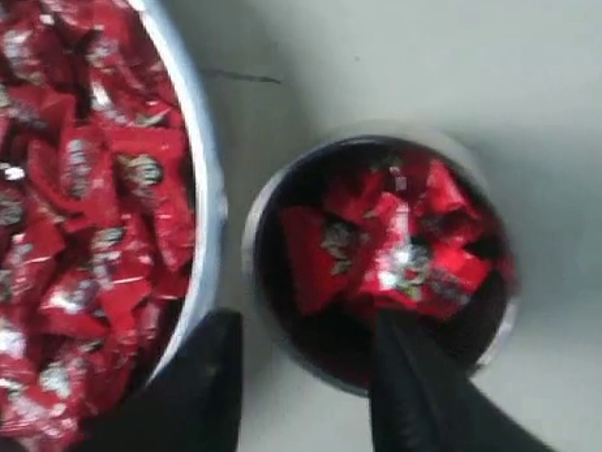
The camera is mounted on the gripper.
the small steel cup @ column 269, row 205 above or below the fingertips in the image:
above
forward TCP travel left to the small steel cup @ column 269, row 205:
4.5 centimeters
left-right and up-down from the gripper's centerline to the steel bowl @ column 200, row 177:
left 3.4 centimeters, up 0.3 centimeters
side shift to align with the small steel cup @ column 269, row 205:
left 0.9 centimeters
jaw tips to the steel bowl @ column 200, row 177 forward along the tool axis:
9.0 centimeters
